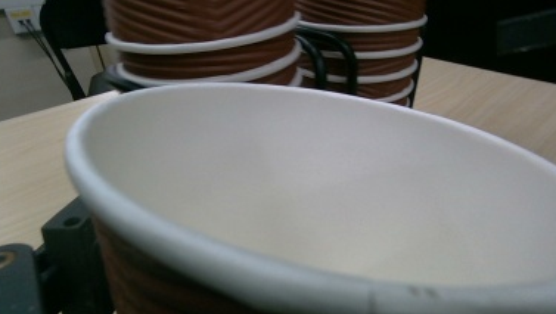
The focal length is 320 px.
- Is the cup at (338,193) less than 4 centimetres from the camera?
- no
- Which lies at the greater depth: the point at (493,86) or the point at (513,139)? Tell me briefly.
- I think the point at (493,86).
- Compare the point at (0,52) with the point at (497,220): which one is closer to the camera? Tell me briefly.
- The point at (497,220) is closest.
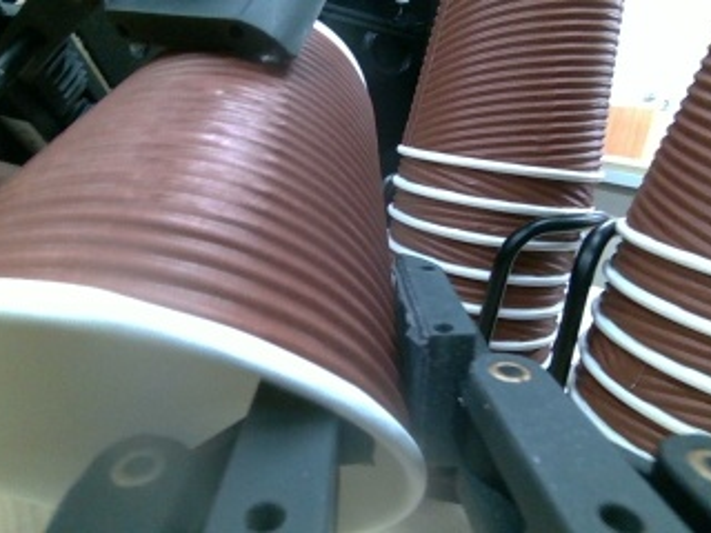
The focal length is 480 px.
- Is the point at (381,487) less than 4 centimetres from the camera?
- no
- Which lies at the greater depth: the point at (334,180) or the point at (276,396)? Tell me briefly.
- I think the point at (334,180).
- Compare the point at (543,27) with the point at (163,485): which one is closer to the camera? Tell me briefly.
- The point at (163,485) is closest.
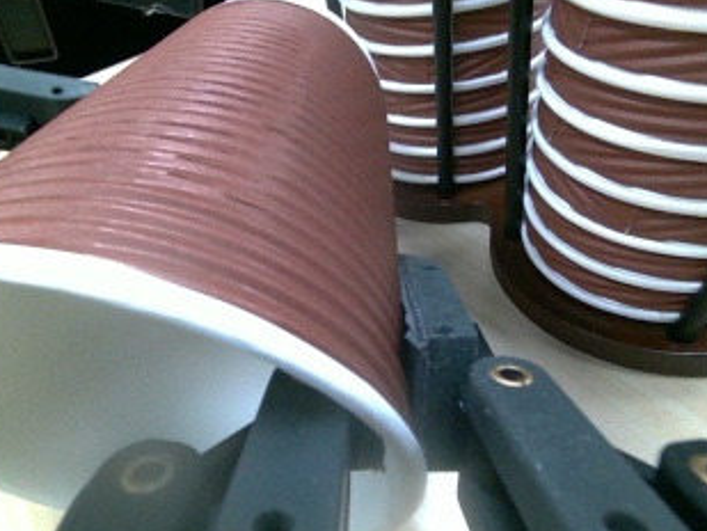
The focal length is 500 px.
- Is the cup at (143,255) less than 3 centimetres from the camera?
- no
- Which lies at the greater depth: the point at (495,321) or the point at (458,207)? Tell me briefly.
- I think the point at (458,207).
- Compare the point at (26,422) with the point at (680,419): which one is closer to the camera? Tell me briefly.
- The point at (26,422) is closest.
